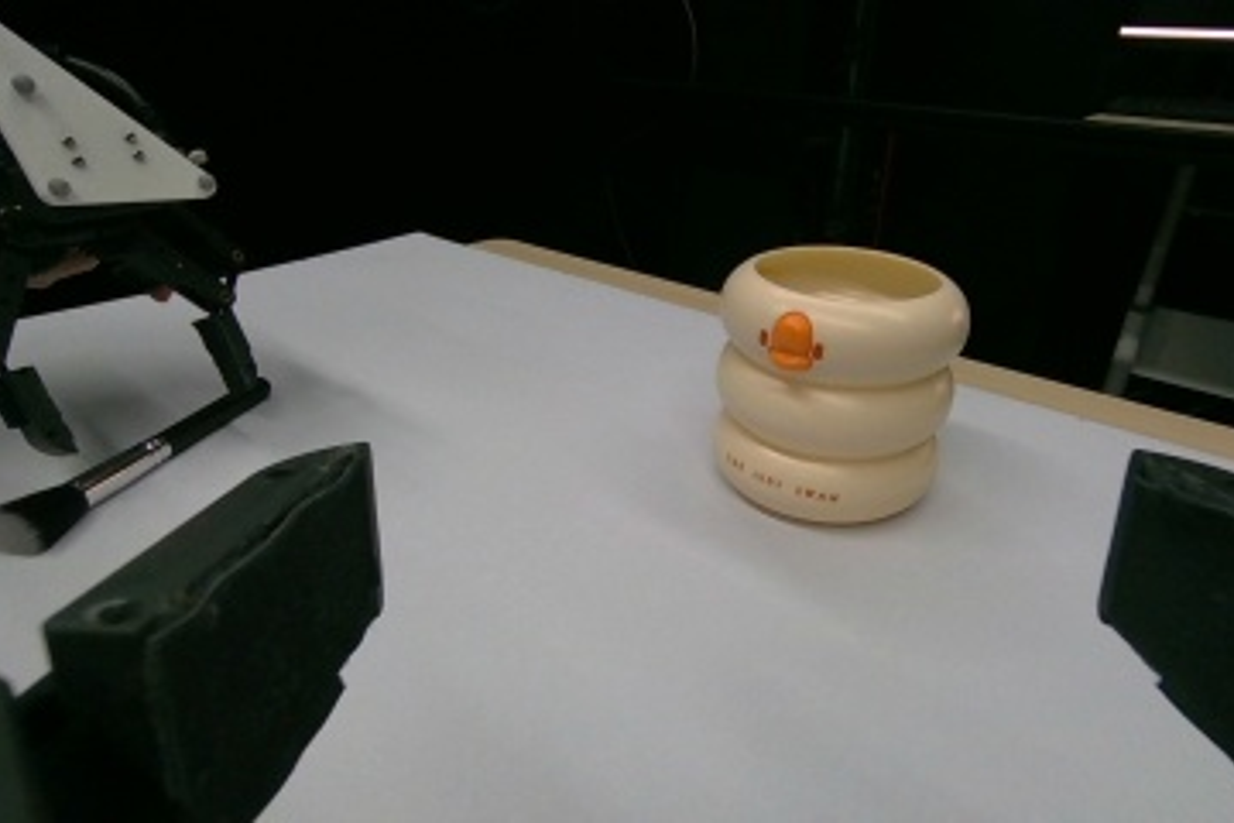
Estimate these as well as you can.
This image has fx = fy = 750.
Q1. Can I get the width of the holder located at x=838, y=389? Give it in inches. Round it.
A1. 4 in.

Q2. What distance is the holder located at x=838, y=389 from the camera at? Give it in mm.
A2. 285 mm.

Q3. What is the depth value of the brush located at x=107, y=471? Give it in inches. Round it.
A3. 13 in.

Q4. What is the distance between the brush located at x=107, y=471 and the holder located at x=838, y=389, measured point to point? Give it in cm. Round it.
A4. 31 cm.

